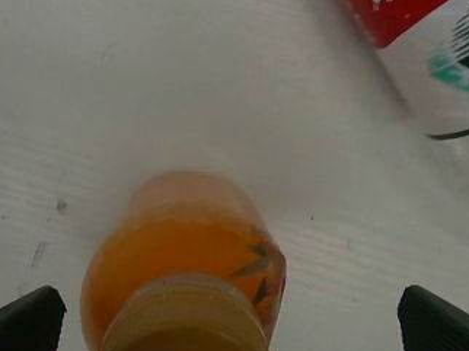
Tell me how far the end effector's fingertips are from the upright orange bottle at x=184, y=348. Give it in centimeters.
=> 3.2 centimeters.
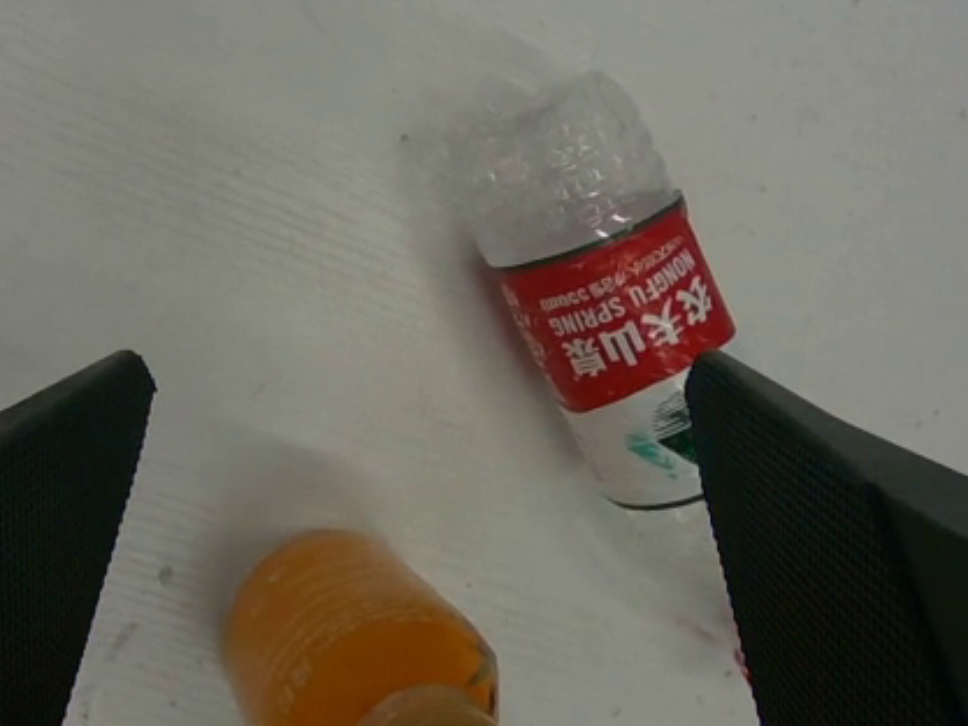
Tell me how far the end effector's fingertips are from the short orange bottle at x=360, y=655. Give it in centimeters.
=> 9.6 centimeters.
